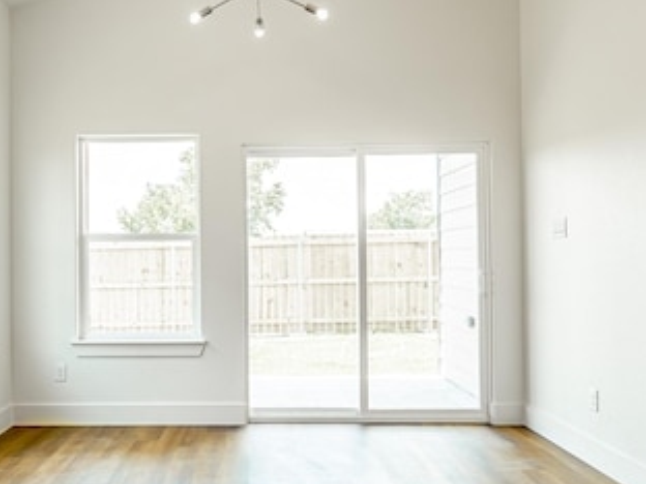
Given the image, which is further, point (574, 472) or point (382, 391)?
point (382, 391)

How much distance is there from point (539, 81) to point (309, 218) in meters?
1.81

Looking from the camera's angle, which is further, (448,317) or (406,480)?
(448,317)

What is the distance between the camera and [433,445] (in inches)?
157

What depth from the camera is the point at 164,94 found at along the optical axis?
430cm

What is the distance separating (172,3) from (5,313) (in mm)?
2566

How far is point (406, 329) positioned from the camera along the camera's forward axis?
15.1 feet

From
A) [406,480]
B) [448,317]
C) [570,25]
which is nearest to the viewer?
[406,480]

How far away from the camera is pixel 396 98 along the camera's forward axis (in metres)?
4.51

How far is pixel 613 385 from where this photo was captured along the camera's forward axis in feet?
11.6

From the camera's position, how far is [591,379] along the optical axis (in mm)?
3765

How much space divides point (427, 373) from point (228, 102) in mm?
2499

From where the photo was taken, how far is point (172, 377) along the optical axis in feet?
14.1

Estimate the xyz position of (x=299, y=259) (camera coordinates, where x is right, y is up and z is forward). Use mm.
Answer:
(-199, -132, 4504)

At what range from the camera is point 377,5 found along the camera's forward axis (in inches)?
177

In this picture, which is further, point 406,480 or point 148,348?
point 148,348

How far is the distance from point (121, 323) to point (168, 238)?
2.38ft

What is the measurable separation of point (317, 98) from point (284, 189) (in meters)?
0.70

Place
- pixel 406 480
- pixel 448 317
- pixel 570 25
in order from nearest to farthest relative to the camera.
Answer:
pixel 406 480
pixel 570 25
pixel 448 317

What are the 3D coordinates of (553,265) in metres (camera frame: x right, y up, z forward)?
(1.47, -0.16, 4.18)

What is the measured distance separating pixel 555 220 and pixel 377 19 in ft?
6.15

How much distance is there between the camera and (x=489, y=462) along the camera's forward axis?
12.2ft

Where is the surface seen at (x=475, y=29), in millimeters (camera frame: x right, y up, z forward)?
(1061, 1527, 4557)
